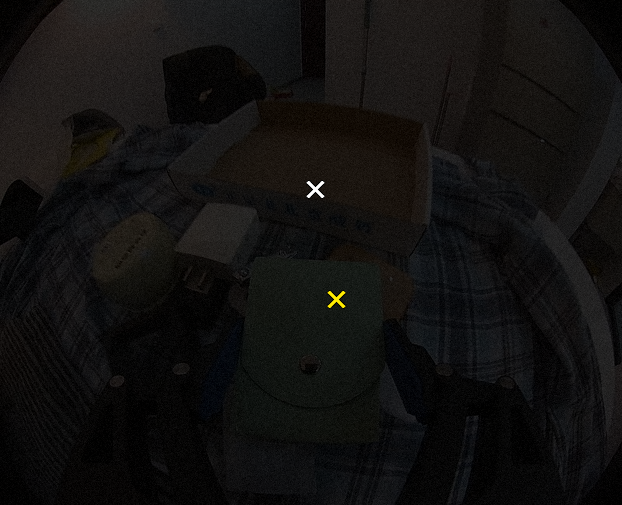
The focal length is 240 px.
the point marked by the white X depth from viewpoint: 23 centimeters
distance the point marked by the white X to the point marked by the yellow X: 14 centimeters
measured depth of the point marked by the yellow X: 12 centimeters
